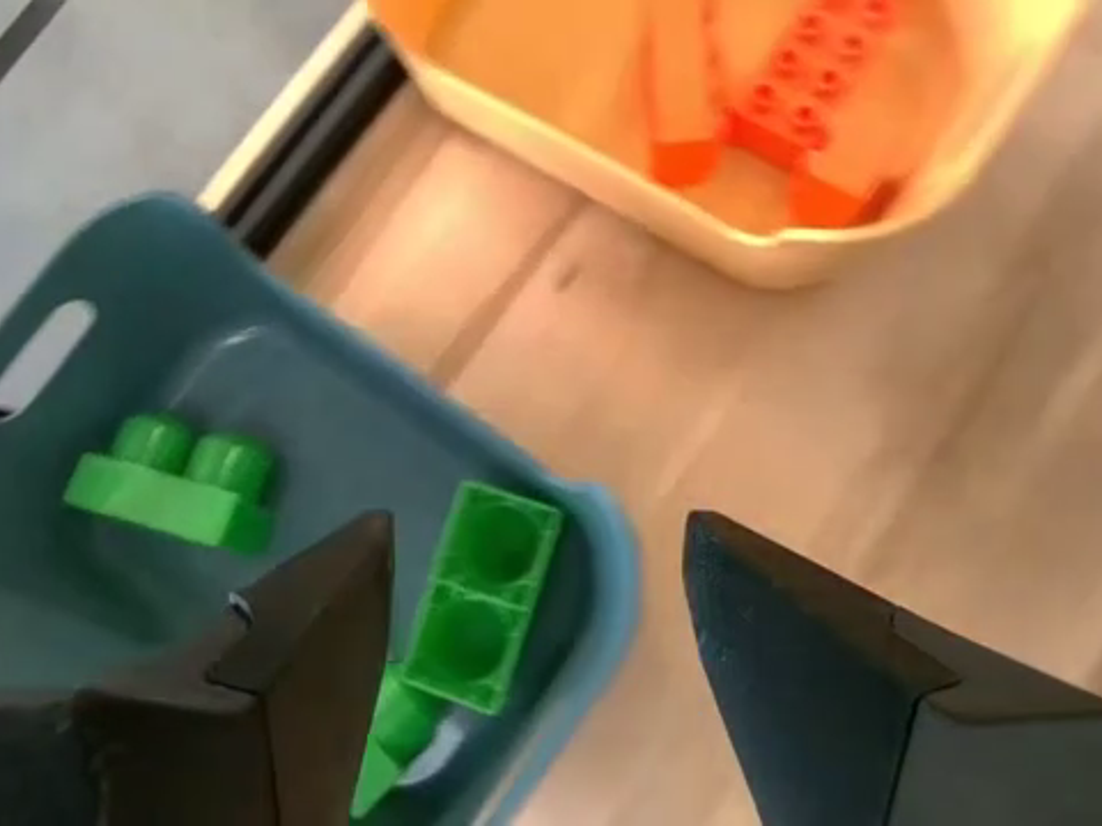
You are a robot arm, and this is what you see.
<question>Before I pick it up, is the bright green block located at 501,535 wider than 0.9 in? Write 1 for yes and 0 for no.</question>
<answer>1</answer>
<question>Which of the orange bin located at 526,67 or the bright green block located at 501,535 is the shorter distance from the camera?</question>
<answer>The bright green block.</answer>
<question>The bright green block located at 501,535 and the orange bin located at 526,67: distance?</question>
<answer>7 in.</answer>
